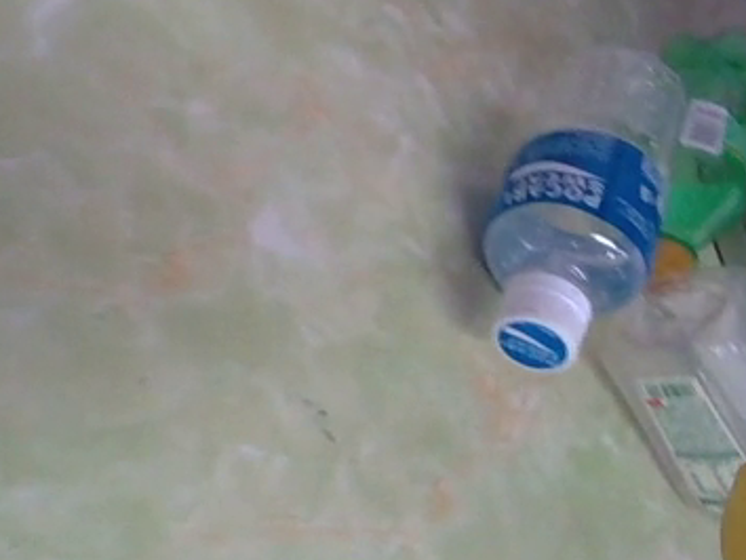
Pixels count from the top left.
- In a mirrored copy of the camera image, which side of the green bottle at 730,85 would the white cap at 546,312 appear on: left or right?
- Right
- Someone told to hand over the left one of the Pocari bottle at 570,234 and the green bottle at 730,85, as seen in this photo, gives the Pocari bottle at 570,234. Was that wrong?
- No
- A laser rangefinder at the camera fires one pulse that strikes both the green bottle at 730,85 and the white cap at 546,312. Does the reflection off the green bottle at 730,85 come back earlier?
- No
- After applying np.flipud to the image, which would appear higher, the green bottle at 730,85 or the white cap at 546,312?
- The white cap
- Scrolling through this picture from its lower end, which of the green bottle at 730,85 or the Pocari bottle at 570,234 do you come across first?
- The Pocari bottle
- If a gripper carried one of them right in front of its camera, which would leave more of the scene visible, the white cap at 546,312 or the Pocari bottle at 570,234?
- The white cap
